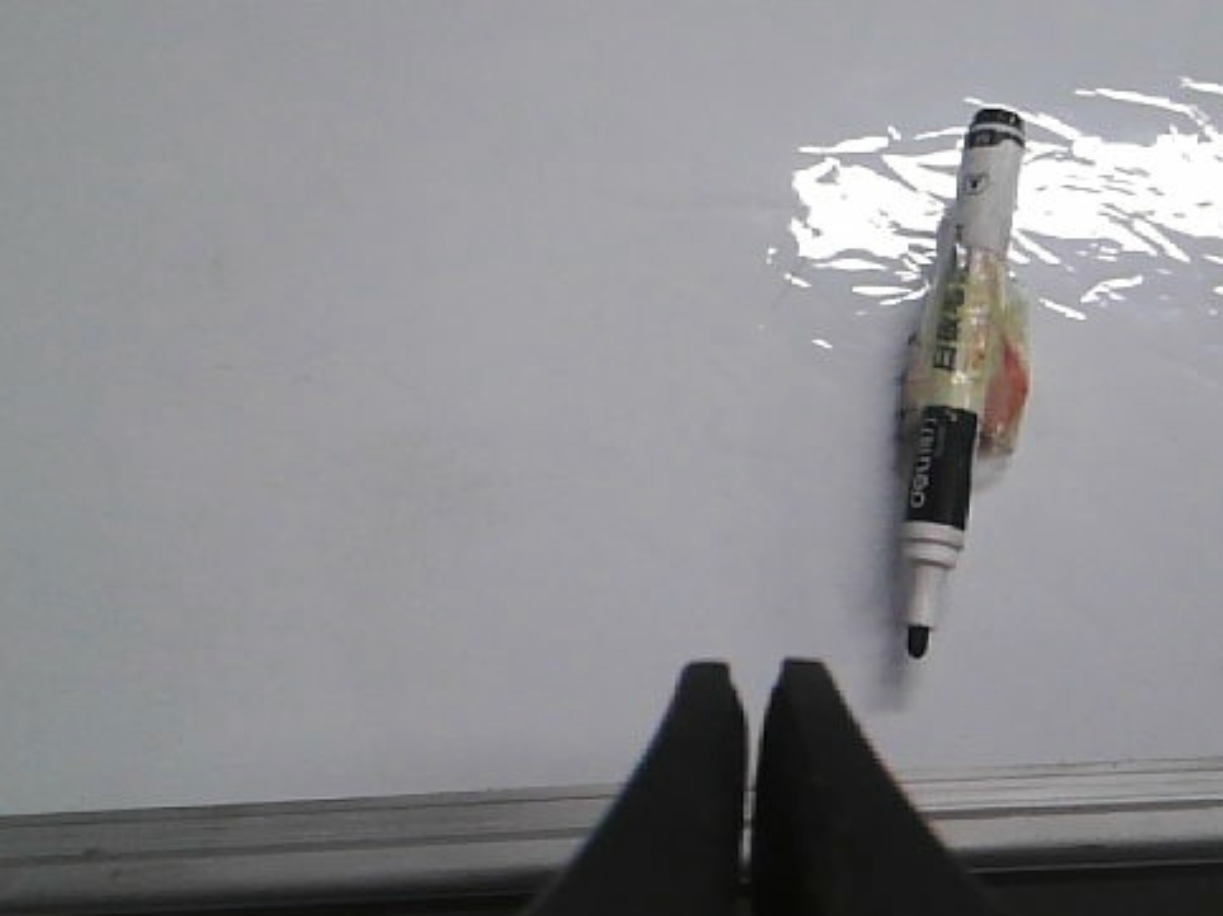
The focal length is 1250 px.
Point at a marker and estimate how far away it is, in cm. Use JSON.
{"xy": [967, 371], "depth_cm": 29.3}
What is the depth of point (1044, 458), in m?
0.313
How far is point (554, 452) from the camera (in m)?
0.311
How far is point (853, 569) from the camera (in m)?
0.302
